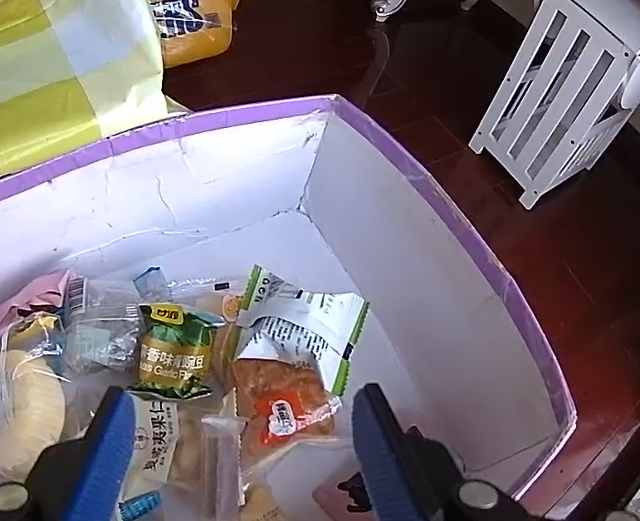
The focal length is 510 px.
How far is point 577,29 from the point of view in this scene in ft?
2.718

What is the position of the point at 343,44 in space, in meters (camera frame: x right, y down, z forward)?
(0.079, -0.605, 1.353)

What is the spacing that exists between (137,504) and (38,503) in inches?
8.24

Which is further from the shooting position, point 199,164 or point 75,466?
point 199,164

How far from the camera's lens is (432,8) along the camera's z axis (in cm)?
160.3

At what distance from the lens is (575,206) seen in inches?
47.40

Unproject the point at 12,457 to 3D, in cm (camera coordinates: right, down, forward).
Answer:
(-15.1, 10.0, 20.9)

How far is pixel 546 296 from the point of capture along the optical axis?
102.6cm

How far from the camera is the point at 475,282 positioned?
0.277m

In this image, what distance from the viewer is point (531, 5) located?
1.464 metres

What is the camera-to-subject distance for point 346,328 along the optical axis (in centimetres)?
27.1

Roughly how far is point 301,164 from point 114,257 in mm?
142

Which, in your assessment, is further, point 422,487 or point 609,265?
point 609,265

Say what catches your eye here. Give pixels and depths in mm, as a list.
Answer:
- dark wooden floor (331, 58): 1304 mm
- purple-rimmed box (456, 258): 285 mm
- small pink packet (344, 498): 276 mm
- white slatted stool (564, 91): 925 mm
- snacks (165, 390): 265 mm

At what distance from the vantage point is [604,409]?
0.912 metres

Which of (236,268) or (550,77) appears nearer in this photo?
(236,268)

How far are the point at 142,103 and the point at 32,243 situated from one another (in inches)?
4.33

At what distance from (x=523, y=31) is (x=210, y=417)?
1.720m
